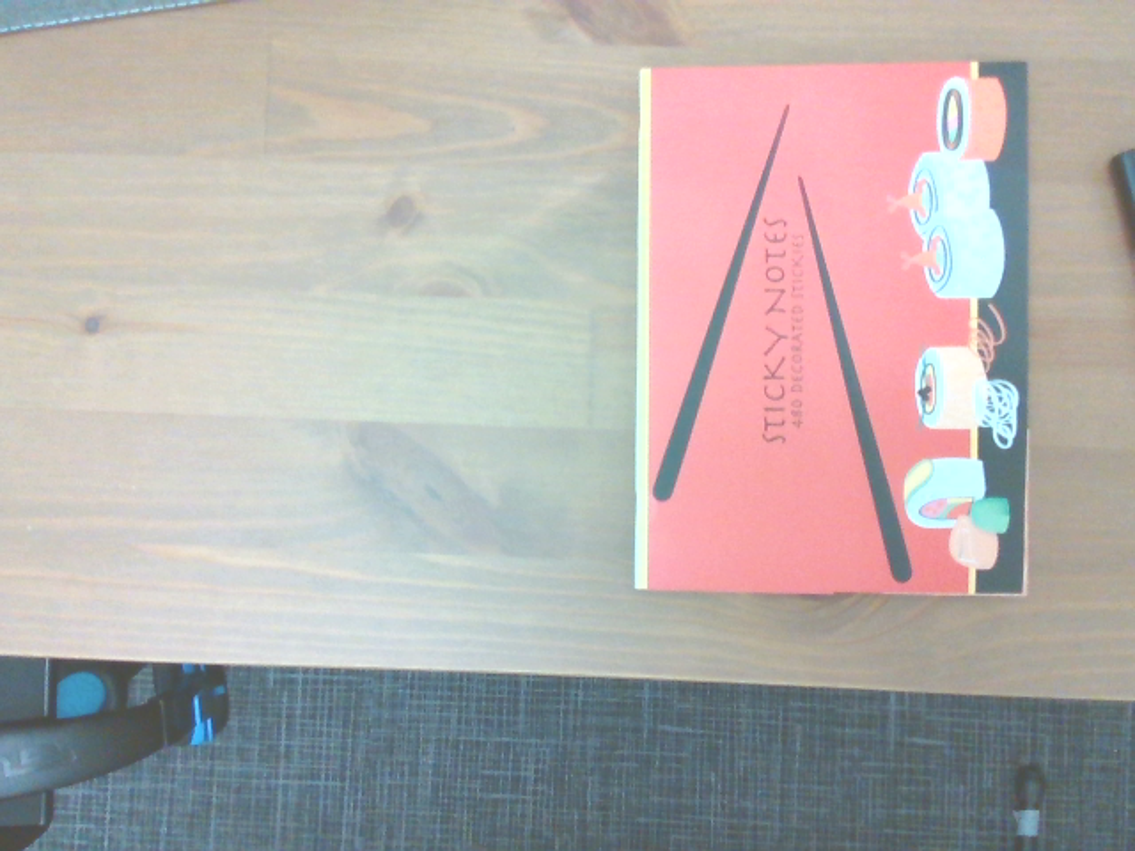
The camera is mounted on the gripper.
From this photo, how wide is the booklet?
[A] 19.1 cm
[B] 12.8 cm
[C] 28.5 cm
B
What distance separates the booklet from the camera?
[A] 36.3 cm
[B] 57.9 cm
A
